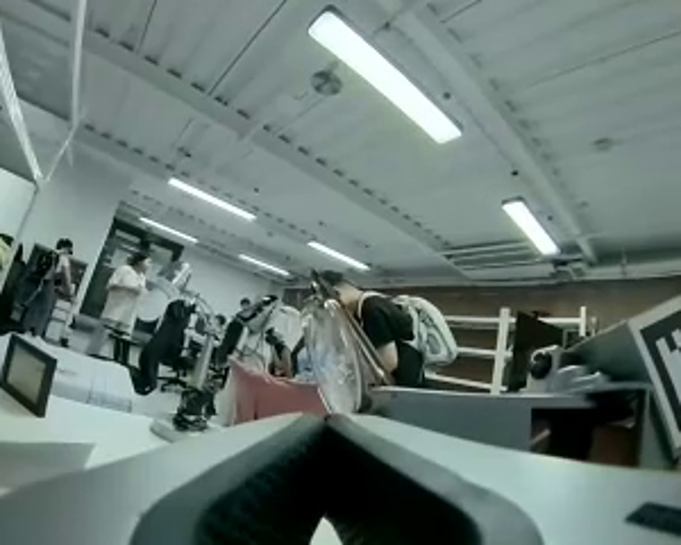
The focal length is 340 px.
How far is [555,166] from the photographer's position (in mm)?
2639

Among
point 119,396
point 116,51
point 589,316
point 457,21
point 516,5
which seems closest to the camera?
point 119,396

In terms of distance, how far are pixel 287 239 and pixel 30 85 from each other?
3542 millimetres

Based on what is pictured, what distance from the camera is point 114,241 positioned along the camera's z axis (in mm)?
4061

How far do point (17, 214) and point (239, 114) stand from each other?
12.156 feet

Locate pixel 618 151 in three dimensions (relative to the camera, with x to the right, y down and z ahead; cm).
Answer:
(223.3, -91.8, 221.7)

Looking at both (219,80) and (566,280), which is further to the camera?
(566,280)

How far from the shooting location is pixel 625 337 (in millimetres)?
139

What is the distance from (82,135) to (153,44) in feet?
7.28

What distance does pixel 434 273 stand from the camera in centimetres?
506.1

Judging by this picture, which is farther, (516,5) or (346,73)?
(346,73)

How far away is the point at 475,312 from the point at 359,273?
1757mm

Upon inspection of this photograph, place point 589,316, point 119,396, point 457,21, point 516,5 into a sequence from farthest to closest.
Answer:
point 589,316
point 457,21
point 516,5
point 119,396

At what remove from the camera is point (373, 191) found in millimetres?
3824

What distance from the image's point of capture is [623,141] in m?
2.12

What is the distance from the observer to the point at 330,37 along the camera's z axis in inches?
59.42

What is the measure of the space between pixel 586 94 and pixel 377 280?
365.7 cm

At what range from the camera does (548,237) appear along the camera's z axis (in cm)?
309.2

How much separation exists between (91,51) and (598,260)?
19.059 feet

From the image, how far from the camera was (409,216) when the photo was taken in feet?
13.84

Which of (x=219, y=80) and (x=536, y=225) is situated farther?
(x=536, y=225)

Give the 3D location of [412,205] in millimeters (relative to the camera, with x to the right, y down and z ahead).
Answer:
(843, -780, 3922)

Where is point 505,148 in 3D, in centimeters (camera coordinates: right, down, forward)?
(120.4, -88.0, 226.2)
